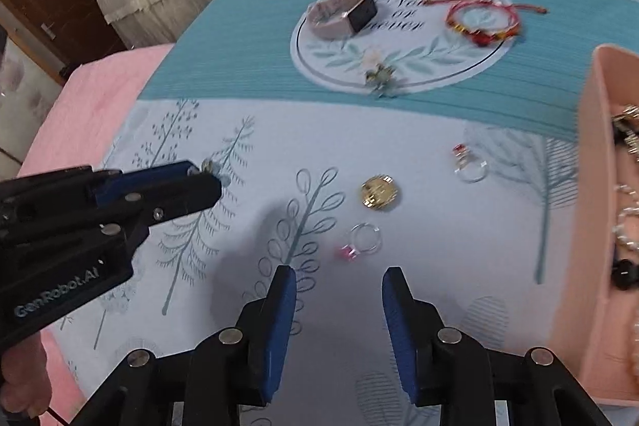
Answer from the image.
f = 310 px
**Question:** What's the actual width across the gold round brooch at (379, 192)?
**Answer:** approx. 21 mm

**Question:** Between the red stone at (459, 150) and the peach tray at (590, 218), what's closest to the camera?
**Answer:** the peach tray

**Question:** What's the range from the camera to the pink stone at (361, 240)?
**Answer:** approx. 167 mm

